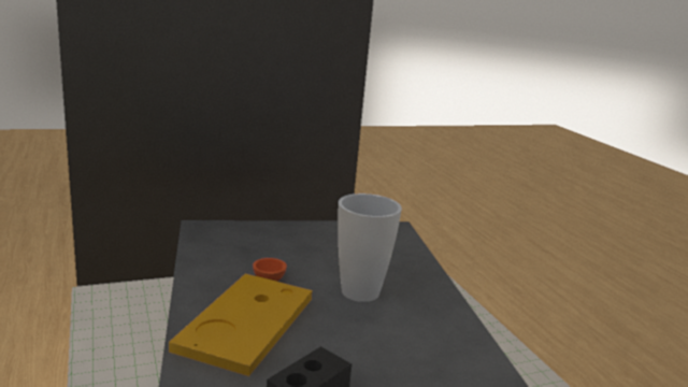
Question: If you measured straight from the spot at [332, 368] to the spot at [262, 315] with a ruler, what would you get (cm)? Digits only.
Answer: 16.2

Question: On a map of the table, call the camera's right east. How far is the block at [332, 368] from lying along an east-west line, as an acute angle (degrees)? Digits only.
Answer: 51

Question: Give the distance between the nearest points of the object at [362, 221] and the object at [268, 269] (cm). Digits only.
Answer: 8.6

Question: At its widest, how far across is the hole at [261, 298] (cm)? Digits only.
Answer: 2.1

